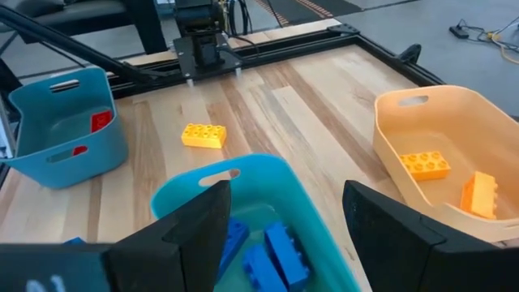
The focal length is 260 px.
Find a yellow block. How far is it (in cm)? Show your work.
Pixel: (206, 136)
Edges: (182, 134), (225, 137)
Apparent size = √((225 - 182)² + (137 - 134)²) = 43 px
Real size ≈ 6.7 cm
Distance = focal length × real size / apparent size = 260 × 6.7 / 43 = 40.5 cm
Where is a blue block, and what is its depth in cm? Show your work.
Pixel: (294, 272)
Edges: (275, 264), (298, 251)
Apparent size = √((298 - 275)² + (264 - 251)²) = 26 px
Real size ≈ 2.6 cm
Distance = focal length × real size / apparent size = 260 × 2.6 / 26 = 26.0 cm
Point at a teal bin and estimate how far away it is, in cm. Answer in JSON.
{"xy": [57, 110], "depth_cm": 46.4}
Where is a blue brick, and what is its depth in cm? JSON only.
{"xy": [237, 228], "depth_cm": 28.9}
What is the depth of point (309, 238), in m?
0.256
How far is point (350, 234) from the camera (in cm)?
9.7
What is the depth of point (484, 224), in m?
0.230
